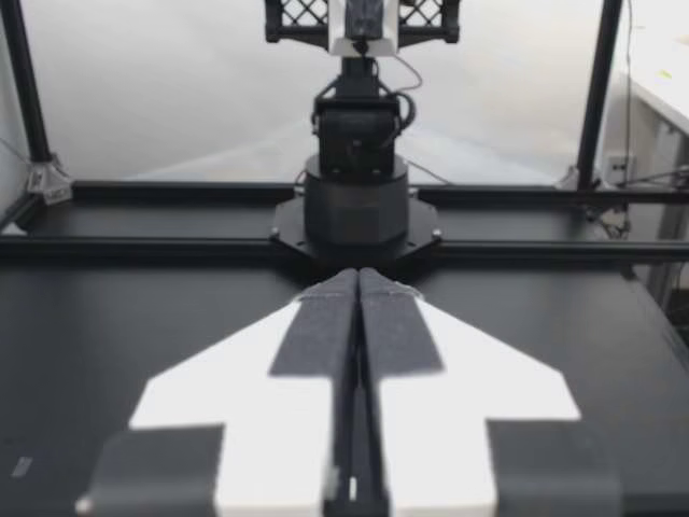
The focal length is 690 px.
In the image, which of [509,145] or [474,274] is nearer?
[474,274]

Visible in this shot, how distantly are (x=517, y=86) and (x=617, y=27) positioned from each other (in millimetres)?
166

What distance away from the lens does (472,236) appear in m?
0.842

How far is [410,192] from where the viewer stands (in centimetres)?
93.0

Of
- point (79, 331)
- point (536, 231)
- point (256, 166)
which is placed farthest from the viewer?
point (256, 166)

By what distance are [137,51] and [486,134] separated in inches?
19.80

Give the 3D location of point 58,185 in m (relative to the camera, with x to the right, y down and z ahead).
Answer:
(-0.421, -0.095, 0.941)

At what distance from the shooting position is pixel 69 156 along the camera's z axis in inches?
39.42

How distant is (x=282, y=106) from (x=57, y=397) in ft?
1.749

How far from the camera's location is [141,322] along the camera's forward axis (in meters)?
0.680

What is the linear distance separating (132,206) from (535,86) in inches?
22.92

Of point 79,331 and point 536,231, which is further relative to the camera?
point 536,231

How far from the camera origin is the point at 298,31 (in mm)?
608

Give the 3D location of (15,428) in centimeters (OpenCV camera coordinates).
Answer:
(-27.8, 13.8, 54.5)

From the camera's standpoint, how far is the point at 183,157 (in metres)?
1.006

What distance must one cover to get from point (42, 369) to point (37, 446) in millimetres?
102

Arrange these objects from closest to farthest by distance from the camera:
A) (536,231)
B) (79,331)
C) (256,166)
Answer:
(79,331) → (536,231) → (256,166)

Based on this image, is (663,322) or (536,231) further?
(536,231)

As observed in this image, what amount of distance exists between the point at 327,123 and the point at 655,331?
37.7 cm

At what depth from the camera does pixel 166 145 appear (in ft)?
3.270

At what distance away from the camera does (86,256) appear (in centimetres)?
79.9

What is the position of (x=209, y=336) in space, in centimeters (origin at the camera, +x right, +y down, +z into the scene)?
(-15.0, 7.8, 65.8)

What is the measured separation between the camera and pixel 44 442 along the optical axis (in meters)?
0.533
